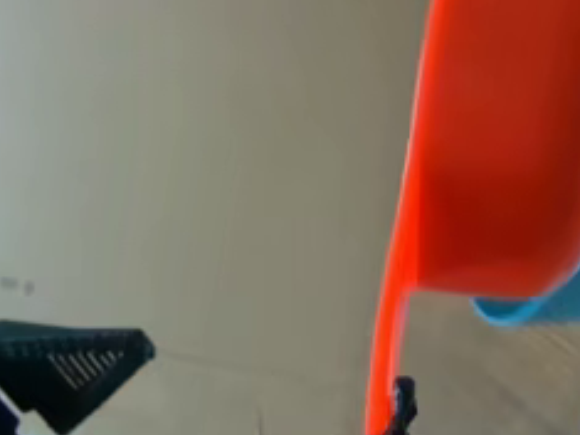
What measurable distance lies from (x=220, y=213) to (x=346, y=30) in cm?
29.1

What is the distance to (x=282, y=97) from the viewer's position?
107.0 centimetres

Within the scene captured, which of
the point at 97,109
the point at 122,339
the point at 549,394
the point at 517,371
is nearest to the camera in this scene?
the point at 122,339

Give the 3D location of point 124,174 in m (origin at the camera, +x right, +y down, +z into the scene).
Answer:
(-0.210, -0.055, 1.087)

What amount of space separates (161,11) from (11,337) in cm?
72.0

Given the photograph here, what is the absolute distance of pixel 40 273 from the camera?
1.105m

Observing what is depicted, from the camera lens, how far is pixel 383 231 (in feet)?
3.613

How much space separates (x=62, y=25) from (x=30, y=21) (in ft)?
0.126

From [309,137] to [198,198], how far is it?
0.168 meters

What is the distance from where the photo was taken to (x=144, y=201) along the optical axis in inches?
43.06

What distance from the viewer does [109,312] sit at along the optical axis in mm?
1113

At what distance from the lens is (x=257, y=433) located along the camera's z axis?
1.135 m

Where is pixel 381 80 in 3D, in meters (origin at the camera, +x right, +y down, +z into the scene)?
(0.123, -0.180, 1.066)

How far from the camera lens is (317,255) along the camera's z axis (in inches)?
43.56

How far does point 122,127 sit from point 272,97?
0.643ft

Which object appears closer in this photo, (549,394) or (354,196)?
(549,394)

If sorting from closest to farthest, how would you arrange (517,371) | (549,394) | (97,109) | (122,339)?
(122,339) → (549,394) → (517,371) → (97,109)

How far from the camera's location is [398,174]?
3.569ft

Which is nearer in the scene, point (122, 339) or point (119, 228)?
point (122, 339)

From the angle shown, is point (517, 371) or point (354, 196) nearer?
point (517, 371)

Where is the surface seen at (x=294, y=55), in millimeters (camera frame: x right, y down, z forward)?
(10, -208, 1060)

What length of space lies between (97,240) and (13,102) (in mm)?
200

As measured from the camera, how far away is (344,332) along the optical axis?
44.14 inches
